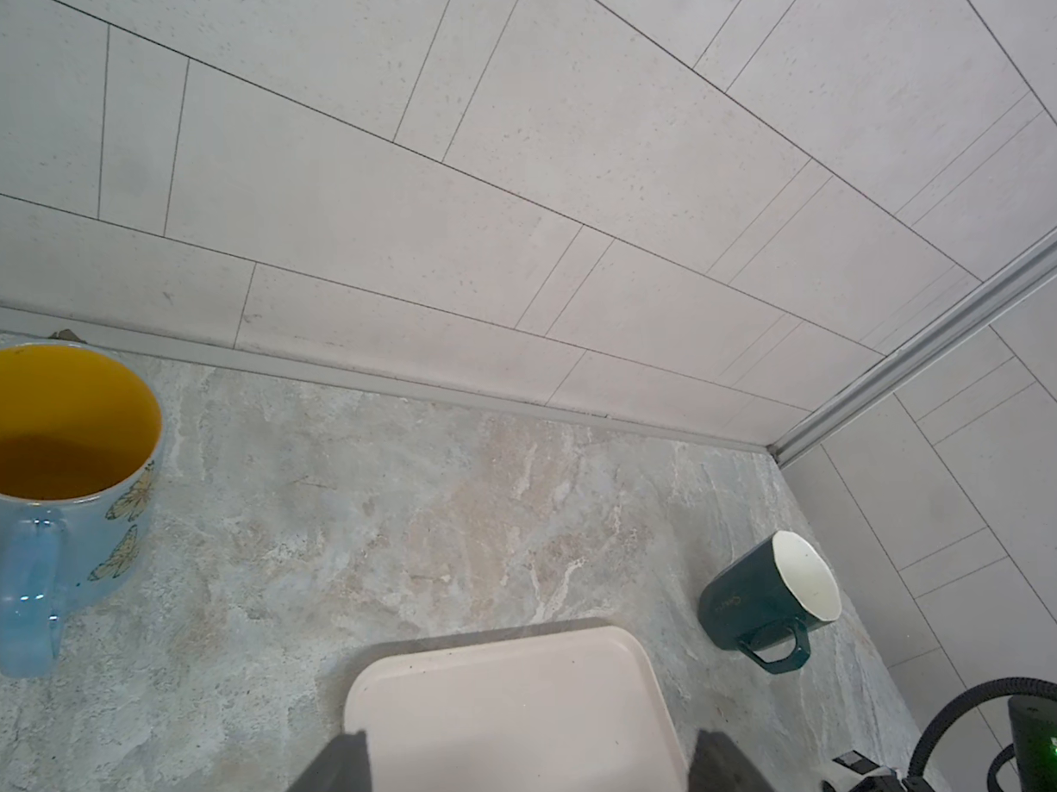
**Pick the item nearer the photo's right edge: the dark mug seen at 773,595 or the blue butterfly mug seen at 43,437?**
the dark mug

**Pushing the dark mug seen at 773,595 from its right side in the image, would it travel toward the middle or the edge of the photo?**
the middle

